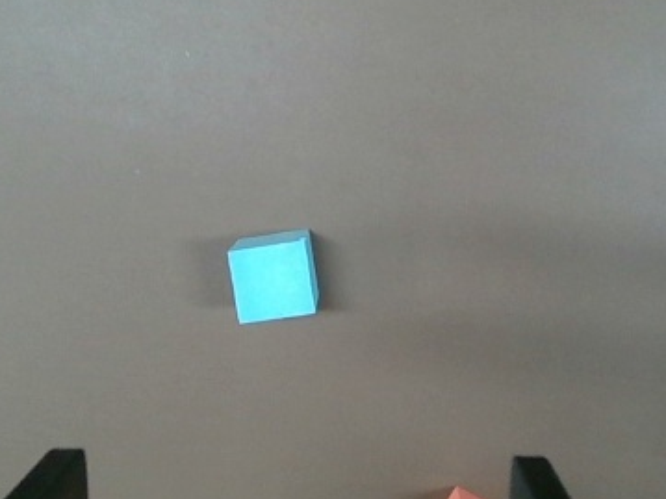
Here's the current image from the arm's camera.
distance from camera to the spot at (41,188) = 61.7cm.
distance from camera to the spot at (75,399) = 65.0cm.
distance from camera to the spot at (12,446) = 65.9cm.
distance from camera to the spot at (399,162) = 60.4cm.
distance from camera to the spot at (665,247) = 61.0cm.
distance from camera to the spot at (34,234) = 62.4cm.
